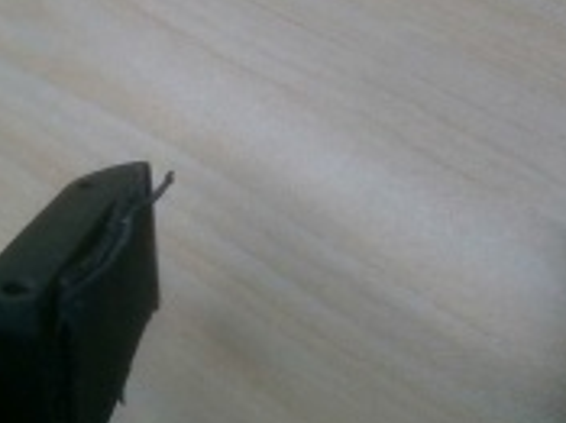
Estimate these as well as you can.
Between the spot at pixel 402,385 and the spot at pixel 211,20, the nearer to the camera turns out to be the spot at pixel 402,385.
Seen from the camera, the spot at pixel 24,263 lies at a depth of 0.072 m.
The camera's distance to the spot at pixel 160,256 comes out to 0.122 m.
The estimated distance from the spot at pixel 24,263 to the spot at pixel 211,20 is 0.077 m.
Comparing the spot at pixel 392,140 and the spot at pixel 105,295, the smaller distance from the camera belongs to the spot at pixel 105,295.
As far as I can tell, the spot at pixel 544,343 is 0.107 m from the camera.
